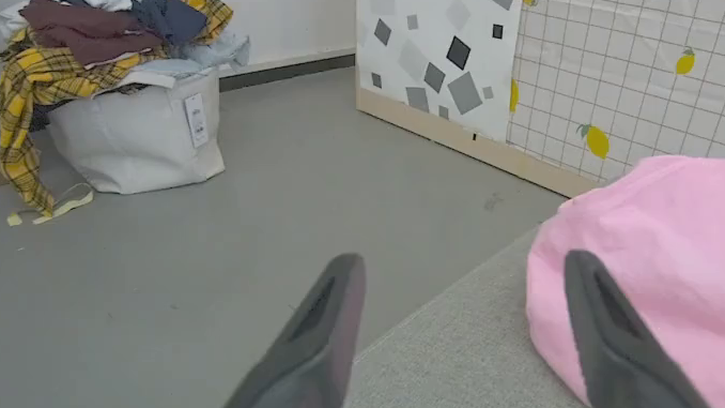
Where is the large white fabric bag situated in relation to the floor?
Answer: The large white fabric bag is resting on the grey floor.
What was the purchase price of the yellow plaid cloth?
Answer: The price of the yellow plaid cloth cannot be determined from the photo.
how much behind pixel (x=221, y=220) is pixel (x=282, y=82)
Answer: Something like 79.1 cm.
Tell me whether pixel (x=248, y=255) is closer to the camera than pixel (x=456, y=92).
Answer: yes
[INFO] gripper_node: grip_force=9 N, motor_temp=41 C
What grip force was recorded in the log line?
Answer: 9 N
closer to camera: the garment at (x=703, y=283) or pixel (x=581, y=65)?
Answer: Closer: the garment at (x=703, y=283)
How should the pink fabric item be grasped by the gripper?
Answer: Gently pinch a fold of the fabric.
